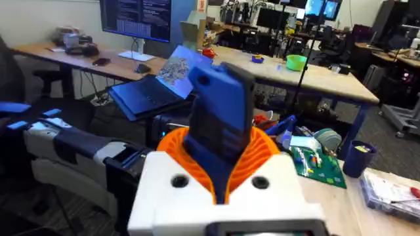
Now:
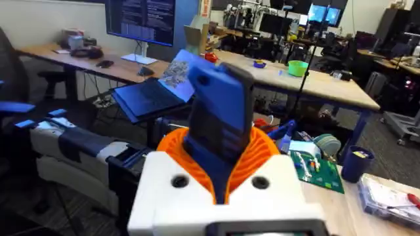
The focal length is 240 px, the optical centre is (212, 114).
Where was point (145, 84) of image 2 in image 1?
[142, 81]
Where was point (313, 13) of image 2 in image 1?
[310, 7]
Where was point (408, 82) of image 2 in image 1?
[406, 74]
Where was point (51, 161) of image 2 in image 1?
[46, 163]
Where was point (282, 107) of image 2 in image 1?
[281, 101]
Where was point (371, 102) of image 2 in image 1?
[369, 95]
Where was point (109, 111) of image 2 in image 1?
[107, 110]
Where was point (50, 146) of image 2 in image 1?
[45, 148]
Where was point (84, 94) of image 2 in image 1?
[81, 93]
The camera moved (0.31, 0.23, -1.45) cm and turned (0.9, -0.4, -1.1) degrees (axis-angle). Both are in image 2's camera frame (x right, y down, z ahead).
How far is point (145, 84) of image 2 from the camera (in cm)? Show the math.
Match in image 1: (142, 81)
Lens distortion: small
Corrected for the turn = (142, 81) rotated by (-0.9, 0.4, 1.1) degrees = (145, 84)
Parallax in x = 145 - 145 = 0 px, too small to triangulate
Depth ≈ 125.7 cm
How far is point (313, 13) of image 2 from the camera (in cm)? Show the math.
Match in image 1: (310, 7)
Lens distortion: small
Corrected for the turn = (310, 7) rotated by (-0.9, 0.4, 1.1) degrees = (313, 13)
Parallax in x = 313 - 313 = 0 px, too small to triangulate
Depth ≈ 574.8 cm
